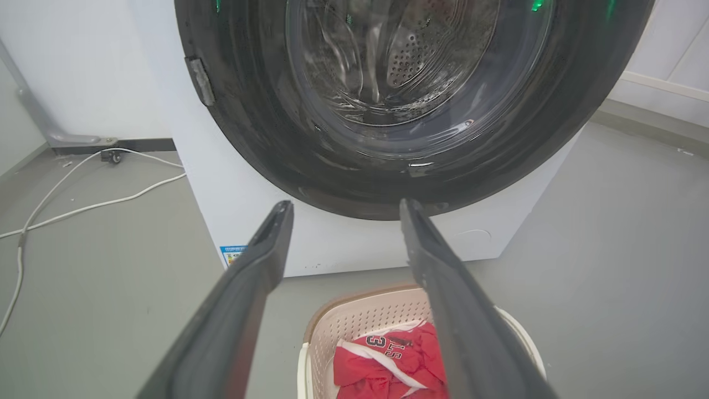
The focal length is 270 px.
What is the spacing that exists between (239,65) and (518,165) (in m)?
0.394

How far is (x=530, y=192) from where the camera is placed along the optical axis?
0.512 meters

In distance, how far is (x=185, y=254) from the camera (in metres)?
0.657

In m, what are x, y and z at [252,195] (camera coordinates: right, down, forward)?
(-0.159, 0.007, 0.424)

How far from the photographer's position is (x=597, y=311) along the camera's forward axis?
0.579 m

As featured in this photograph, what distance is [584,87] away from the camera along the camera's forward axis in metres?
0.330

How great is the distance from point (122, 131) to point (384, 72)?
102.8 centimetres

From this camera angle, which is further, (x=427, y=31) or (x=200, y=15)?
(x=427, y=31)

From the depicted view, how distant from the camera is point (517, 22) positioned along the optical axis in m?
0.324

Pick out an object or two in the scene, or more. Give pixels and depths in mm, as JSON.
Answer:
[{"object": "laundry basket", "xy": [359, 323], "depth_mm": 470}]

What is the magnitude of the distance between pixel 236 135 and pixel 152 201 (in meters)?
0.666

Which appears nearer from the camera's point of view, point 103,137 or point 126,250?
point 126,250

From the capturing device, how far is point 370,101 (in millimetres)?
406

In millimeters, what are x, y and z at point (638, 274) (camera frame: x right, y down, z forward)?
(728, 212, 654)

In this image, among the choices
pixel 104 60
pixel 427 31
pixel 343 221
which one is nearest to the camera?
pixel 427 31

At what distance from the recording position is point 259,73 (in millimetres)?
293

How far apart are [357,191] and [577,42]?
0.327 m

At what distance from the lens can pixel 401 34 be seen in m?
0.356
